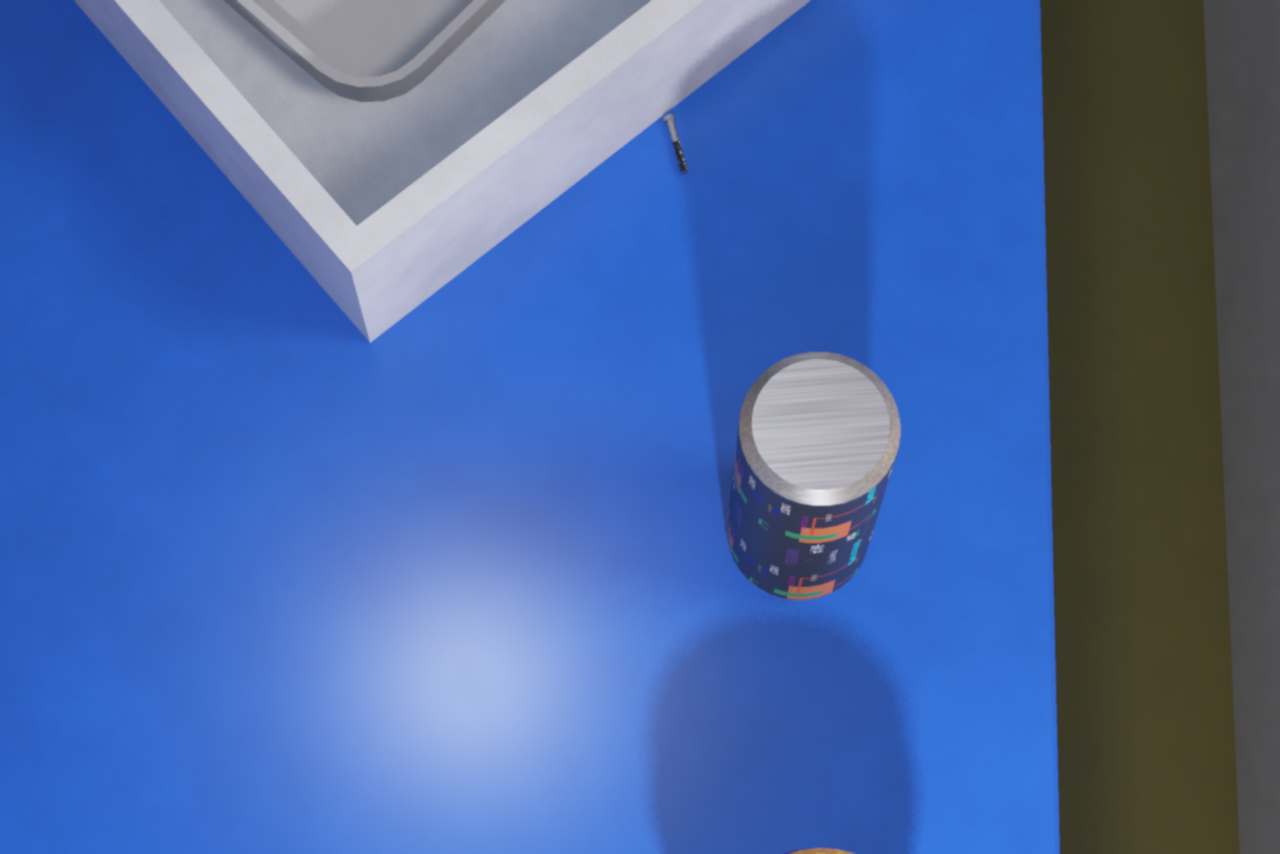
| the bolt located at (676, 142) range from camera | 1076 mm |
| closer: the spot at (353, 102) or the can located at (810, 473) | The can located at (810, 473) |
| the spot at (201, 73) depth from viewpoint | 1006 mm |
